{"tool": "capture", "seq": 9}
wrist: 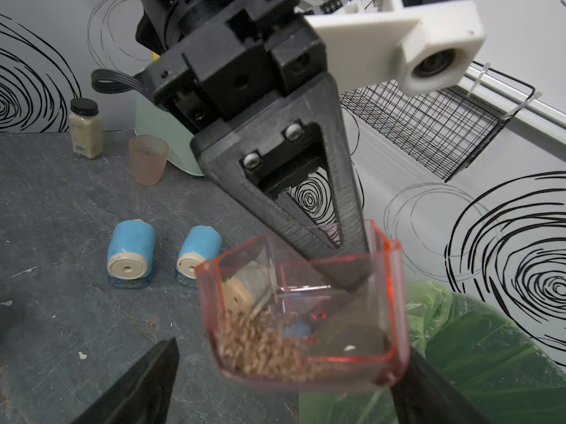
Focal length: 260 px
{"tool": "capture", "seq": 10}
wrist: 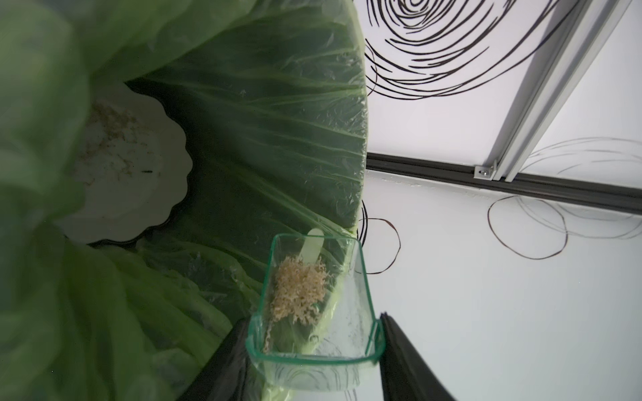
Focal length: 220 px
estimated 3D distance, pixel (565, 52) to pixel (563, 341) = 14.6 in
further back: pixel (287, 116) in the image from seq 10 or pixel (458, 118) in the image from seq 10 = pixel (458, 118) in the image from seq 10
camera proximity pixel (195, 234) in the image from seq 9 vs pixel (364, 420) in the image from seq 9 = pixel (364, 420) in the image from seq 9
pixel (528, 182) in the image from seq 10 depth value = 16.8 in
